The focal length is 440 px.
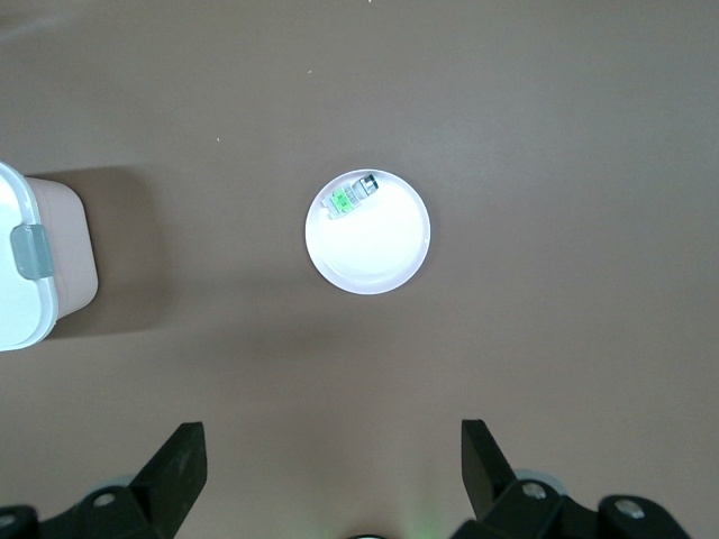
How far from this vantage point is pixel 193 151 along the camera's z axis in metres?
0.649

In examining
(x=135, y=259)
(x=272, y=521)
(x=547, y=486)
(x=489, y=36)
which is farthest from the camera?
(x=272, y=521)

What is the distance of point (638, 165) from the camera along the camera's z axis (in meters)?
0.635

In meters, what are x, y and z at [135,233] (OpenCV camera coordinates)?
(-0.352, -0.059, 0.671)

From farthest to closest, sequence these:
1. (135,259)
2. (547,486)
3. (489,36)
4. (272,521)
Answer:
(272,521), (135,259), (489,36), (547,486)

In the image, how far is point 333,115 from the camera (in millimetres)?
636

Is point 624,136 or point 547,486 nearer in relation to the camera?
point 547,486

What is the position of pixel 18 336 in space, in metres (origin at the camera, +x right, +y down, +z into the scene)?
(-0.429, 0.081, 0.538)

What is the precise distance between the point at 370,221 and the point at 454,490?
46.8 cm

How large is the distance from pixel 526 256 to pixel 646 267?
7.28 inches

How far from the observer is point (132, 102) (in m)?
0.641

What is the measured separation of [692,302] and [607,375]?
16.9 centimetres

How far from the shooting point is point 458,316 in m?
0.677

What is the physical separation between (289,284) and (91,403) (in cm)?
39.4

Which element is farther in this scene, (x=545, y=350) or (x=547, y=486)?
(x=545, y=350)

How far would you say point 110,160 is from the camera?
0.654 meters

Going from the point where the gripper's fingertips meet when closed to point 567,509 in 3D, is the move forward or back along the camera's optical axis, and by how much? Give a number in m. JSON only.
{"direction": "back", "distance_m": 0.062}

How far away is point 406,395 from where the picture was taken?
69.9 cm

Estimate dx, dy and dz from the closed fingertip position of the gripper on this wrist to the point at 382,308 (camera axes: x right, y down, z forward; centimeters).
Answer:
(4.3, -0.2, 51.5)

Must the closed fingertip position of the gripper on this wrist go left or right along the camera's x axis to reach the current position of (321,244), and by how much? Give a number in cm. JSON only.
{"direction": "left", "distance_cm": 5.0}

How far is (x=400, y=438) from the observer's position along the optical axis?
71.1 centimetres

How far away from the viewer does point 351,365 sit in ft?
2.278

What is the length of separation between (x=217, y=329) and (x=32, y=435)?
37.8 centimetres

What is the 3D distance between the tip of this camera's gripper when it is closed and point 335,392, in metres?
0.556

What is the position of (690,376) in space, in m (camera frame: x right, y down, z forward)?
(0.519, 0.167, 0.681)

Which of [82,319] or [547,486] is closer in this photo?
[547,486]

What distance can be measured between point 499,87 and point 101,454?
86.8cm
